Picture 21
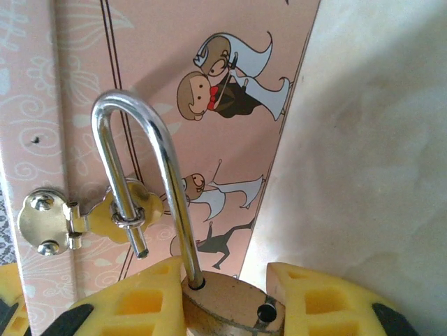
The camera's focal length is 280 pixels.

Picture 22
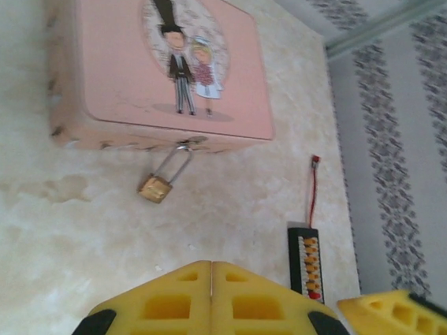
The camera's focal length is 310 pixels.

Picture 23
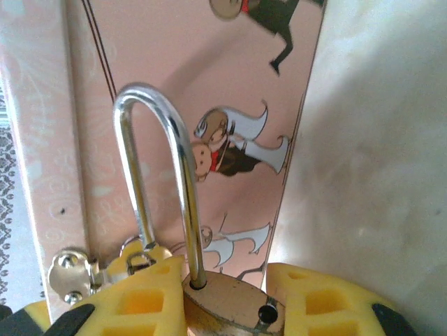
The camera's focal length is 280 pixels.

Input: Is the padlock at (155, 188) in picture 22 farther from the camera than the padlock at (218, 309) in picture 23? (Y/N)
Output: Y
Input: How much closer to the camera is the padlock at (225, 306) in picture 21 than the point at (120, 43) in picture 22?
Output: 0.187 m
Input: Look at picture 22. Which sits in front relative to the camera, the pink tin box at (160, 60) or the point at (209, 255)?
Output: the pink tin box at (160, 60)
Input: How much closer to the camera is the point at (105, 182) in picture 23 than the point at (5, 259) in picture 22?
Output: 0.163 m
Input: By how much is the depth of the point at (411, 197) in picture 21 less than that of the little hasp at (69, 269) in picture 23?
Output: 0.021 m
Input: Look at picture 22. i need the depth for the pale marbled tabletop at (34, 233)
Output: 0.261 m
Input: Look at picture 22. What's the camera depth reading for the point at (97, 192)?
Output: 0.307 m
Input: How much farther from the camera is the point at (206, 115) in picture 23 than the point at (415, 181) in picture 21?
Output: 0.021 m
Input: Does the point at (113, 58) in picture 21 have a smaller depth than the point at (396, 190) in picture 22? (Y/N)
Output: Y
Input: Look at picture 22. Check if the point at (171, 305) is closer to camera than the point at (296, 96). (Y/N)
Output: Y
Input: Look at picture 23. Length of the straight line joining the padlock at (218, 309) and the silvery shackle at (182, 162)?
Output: 0.040 m
